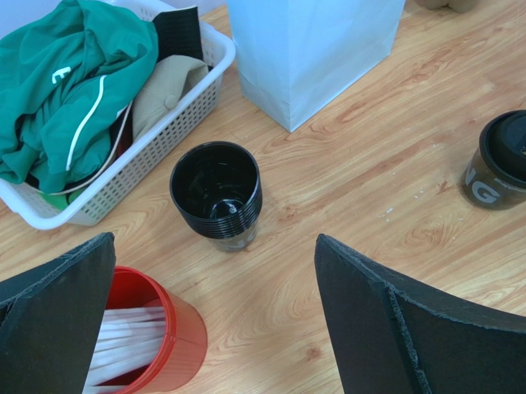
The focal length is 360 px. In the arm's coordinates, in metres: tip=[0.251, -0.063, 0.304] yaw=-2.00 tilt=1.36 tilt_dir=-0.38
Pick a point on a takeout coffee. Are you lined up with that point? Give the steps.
Takeout coffee: at (510, 160)
Going straight down, the gripper lands at: (266, 334)
Gap right in the image ≈ 0.252 m
Gap up in the image ≈ 0.143 m
Image right, in the arm's axes = (cos(yaw), sin(yaw)) = (cos(-2.00), sin(-2.00)) = (-0.416, -0.909)
Image up, in the arm's axes = (-sin(yaw), cos(yaw)) = (0.909, -0.416)
Move = gap right × image right + gap up × image up = 0.252 × (-0.416, -0.909) + 0.143 × (0.909, -0.416) = (0.025, -0.289) m
Goal = tip + move = (0.251, -0.063) + (0.025, -0.289) = (0.276, -0.352) m
Length of the move = √(0.025² + (-0.289)²) = 0.290 m
Lined up (within 0.02 m)? 0.290 ≥ 0.02, so no
